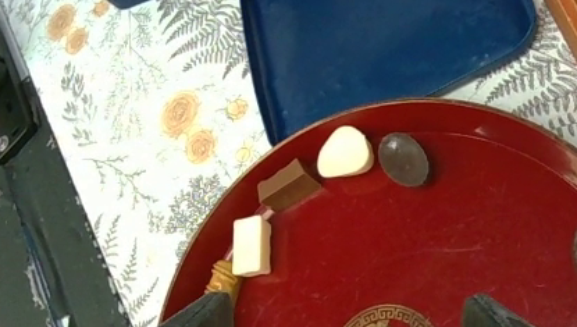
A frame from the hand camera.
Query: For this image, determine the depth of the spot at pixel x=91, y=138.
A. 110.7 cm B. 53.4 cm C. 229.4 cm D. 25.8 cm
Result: B
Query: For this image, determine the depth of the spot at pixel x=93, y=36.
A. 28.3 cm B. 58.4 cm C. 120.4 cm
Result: B
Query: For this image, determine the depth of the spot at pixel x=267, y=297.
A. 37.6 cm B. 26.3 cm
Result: A
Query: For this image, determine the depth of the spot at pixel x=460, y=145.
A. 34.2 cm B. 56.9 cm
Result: A
